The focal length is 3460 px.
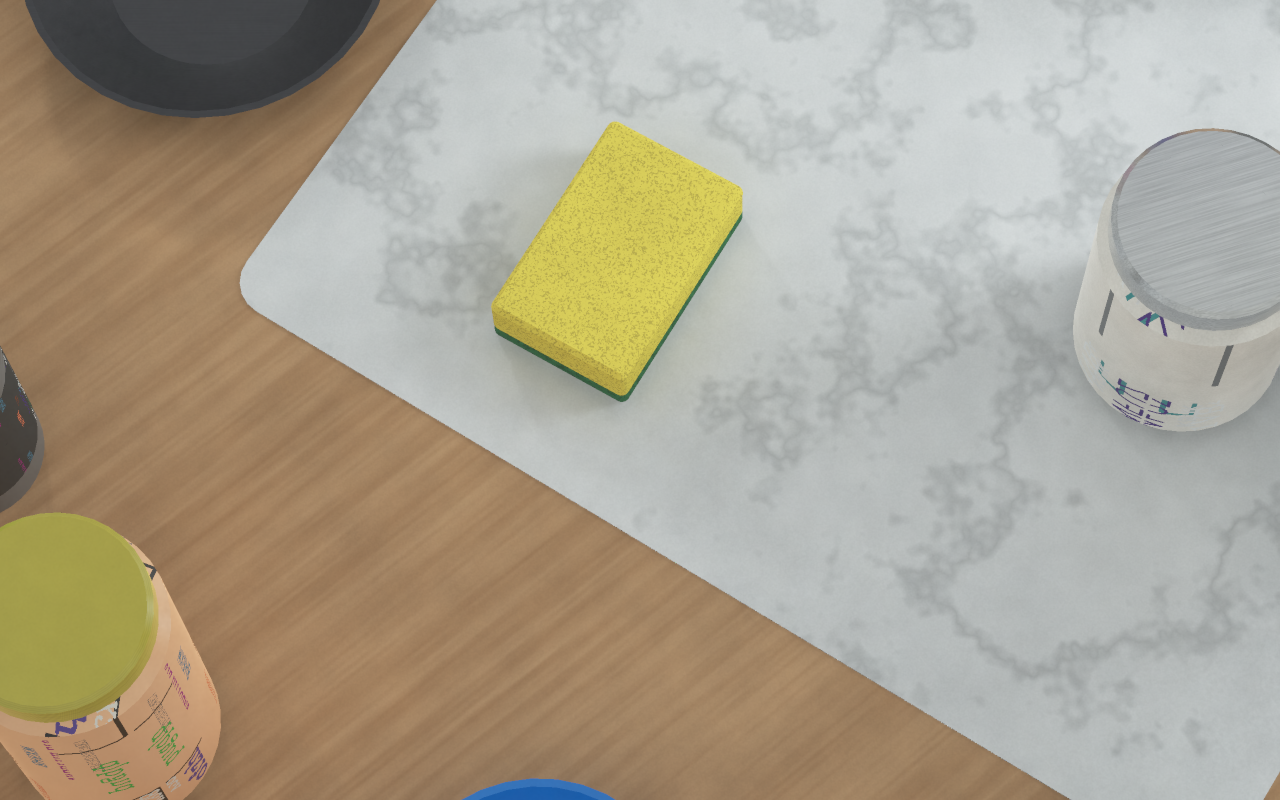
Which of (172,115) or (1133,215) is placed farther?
(172,115)

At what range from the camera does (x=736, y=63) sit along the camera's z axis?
1382 mm

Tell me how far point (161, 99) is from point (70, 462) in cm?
14.9

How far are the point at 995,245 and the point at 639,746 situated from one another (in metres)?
0.244

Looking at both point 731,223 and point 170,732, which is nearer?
point 170,732

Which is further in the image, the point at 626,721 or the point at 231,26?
the point at 231,26

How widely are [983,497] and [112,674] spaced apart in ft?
1.165

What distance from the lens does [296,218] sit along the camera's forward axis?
4.469ft

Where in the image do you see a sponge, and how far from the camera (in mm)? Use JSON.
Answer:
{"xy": [617, 261], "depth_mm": 1324}

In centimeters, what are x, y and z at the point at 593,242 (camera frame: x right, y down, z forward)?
(-1.8, -6.0, 132.7)

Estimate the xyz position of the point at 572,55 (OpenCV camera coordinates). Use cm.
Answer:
(-2.7, -13.8, 138.5)

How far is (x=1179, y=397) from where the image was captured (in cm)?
128.4

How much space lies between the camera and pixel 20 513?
4.339 feet

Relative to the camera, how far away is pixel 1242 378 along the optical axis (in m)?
1.274

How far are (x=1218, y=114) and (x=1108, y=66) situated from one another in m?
0.048

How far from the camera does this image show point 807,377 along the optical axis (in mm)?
1334

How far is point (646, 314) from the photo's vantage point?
131.6cm

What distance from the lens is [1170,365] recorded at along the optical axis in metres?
1.258
